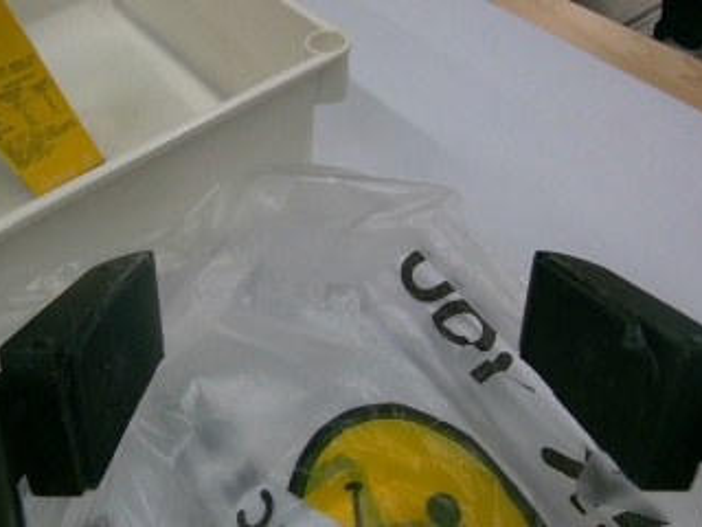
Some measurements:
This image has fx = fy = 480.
Operator: Along the viewing direction, how far away is the spot at pixel 20,369?
Robot: approx. 2.4 inches
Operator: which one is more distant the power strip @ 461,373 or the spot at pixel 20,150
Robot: not in view
Operator: What depth does the camera see the white tray @ 213,154 at?
Robot: approx. 7.3 inches
Operator: Range to the spot at pixel 47,420?
Robot: approx. 2.4 inches
